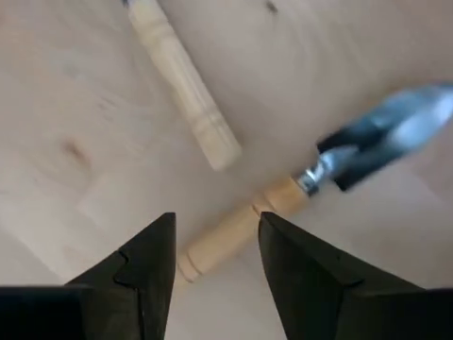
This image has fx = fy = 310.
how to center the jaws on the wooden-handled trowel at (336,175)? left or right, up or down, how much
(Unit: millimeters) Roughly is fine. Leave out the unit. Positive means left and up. -64, +1
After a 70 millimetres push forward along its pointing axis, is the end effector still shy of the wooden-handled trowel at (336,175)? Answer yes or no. No.
